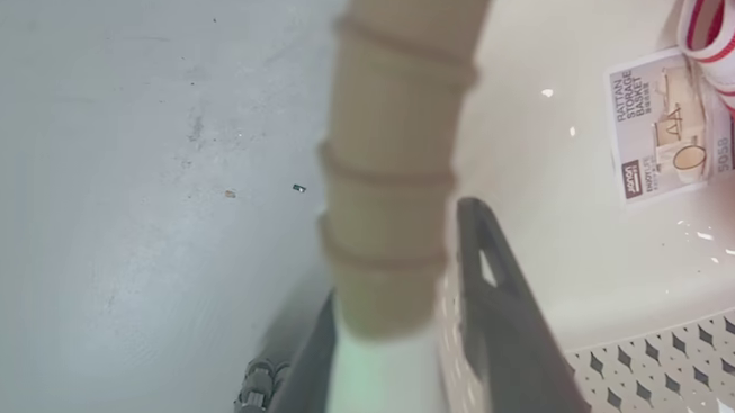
1. Report the depth value at the point at x=603, y=118. Answer in a sentence.
I'd say 35.0 centimeters.
2. The point at x=169, y=147 is how far from the camera? Answer in a sentence.
The camera is 43.6 centimeters from the point at x=169, y=147.
3. What's the depth of the point at x=278, y=0 in this frame? Tell me briefly.
Roughly 40.8 centimeters from the viewpoint.
4. From the camera's point of view, is the point at x=266, y=250 or the point at x=592, y=25 farther away? Answer in a sentence.
That would be the point at x=266, y=250.
5. Distance from camera to the point at x=9, y=179: does it exceed 30 centimeters?
yes
